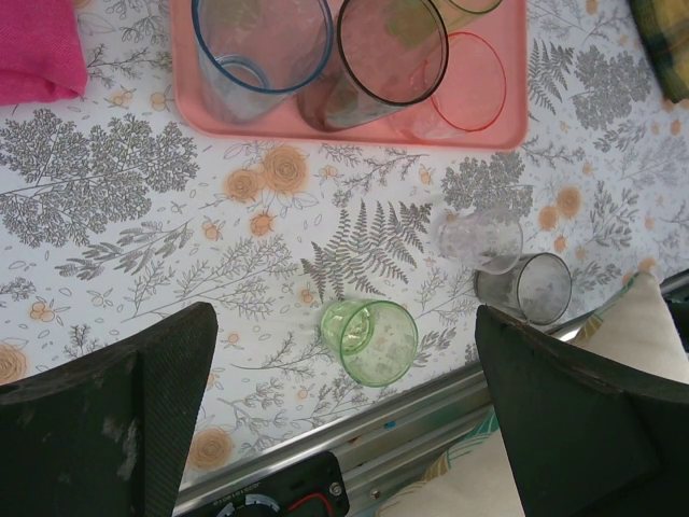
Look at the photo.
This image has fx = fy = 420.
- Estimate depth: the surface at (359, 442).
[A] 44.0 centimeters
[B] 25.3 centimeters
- A
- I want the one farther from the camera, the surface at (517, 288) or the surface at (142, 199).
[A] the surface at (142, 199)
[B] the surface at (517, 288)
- B
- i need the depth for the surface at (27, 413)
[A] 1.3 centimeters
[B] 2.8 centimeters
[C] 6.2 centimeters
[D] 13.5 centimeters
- C
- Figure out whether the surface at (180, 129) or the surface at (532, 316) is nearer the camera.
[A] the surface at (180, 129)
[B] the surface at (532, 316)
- A
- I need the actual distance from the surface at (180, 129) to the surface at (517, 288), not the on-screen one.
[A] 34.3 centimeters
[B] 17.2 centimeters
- A
